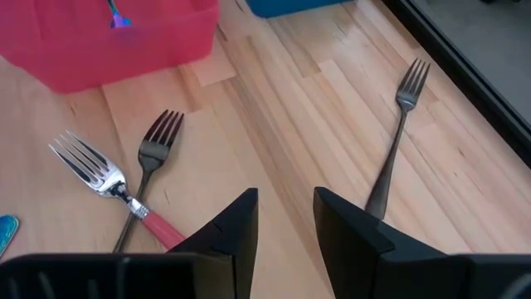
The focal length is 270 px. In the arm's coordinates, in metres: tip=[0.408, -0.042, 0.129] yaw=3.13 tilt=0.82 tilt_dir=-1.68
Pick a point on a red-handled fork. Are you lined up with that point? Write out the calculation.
Red-handled fork: pixel (93, 167)
Going straight down, the gripper lands at: (258, 241)
Offset right in the picture: about -0.148 m
Offset up in the picture: about 0.057 m
Picture right, in the arm's axes = (cos(yaw), sin(yaw)) = (cos(3.13), sin(3.13)) = (-1.000, 0.012)
Picture up, in the arm's axes = (-sin(yaw), cos(yaw)) = (-0.012, -1.000)
Move = offset right * picture right + offset up * picture up = -0.148 * (-1.000, 0.012) + 0.057 * (-0.012, -1.000) = (0.147, -0.059) m
New position = tip + move = (0.408, -0.042) + (0.147, -0.059) = (0.555, -0.101) m
Distance to move = sqrt(0.147^2 + (-0.059)^2) = 0.158 m
Lined up (within 0.02 m)? 0.158 >= 0.02, so no
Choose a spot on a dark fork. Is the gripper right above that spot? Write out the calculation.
Dark fork: pixel (411, 84)
Going straight down, the gripper lands at: (258, 241)
Offset right in the picture: about 0.184 m
Offset up in the picture: about 0.184 m
Picture right, in the arm's axes = (cos(yaw), sin(yaw)) = (cos(3.13), sin(3.13)) = (-1.000, 0.012)
Picture up, in the arm's axes = (-sin(yaw), cos(yaw)) = (-0.012, -1.000)
Move = offset right * picture right + offset up * picture up = 0.184 * (-1.000, 0.012) + 0.184 * (-0.012, -1.000) = (-0.186, -0.182) m
New position = tip + move = (0.408, -0.042) + (-0.186, -0.182) = (0.222, -0.224) m
Distance to move = sqrt((-0.186)^2 + (-0.182)^2) = 0.260 m
Lined up (within 0.02 m)? 0.260 >= 0.02, so no
